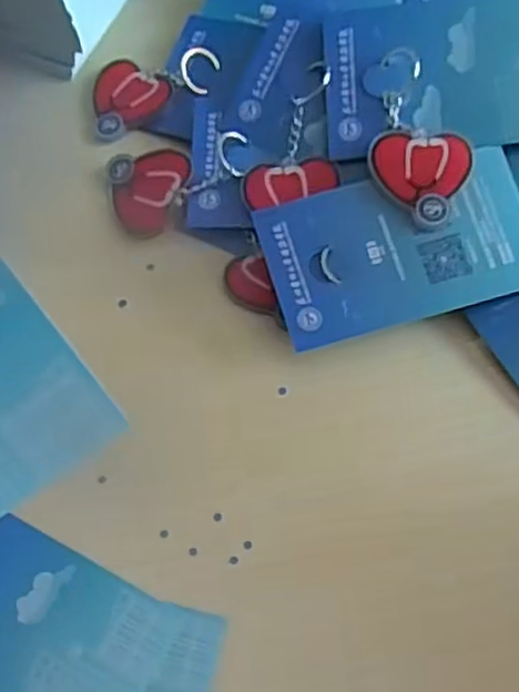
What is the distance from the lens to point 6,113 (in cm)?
44.5

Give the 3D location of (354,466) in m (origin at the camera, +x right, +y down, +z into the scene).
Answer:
(0.045, 0.059, 0.350)

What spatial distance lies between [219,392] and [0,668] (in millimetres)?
169

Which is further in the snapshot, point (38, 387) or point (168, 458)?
point (168, 458)

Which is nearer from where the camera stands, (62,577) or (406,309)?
(62,577)

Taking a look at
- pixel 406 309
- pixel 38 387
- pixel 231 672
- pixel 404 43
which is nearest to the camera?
pixel 38 387

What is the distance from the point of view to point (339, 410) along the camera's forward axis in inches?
14.38

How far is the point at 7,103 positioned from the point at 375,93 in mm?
212

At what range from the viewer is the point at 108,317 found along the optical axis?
39.0 centimetres

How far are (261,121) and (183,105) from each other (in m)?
0.054

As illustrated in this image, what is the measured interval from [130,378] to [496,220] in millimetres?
204

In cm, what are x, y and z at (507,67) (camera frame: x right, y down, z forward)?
(12.6, -13.9, 41.6)

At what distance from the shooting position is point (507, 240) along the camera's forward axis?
1.288 feet

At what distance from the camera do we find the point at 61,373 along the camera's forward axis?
9.28 inches

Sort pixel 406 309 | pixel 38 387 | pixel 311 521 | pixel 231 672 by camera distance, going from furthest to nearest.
pixel 406 309
pixel 311 521
pixel 231 672
pixel 38 387

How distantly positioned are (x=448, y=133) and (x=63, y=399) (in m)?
0.268

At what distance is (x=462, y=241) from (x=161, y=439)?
0.602ft

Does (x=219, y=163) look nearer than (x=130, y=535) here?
No

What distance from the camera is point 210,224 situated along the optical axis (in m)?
0.411

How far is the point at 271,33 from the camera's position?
0.441 metres

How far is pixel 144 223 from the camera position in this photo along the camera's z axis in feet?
1.351

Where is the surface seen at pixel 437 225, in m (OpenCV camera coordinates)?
(0.089, -0.058, 0.393)

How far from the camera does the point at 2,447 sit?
0.236 m
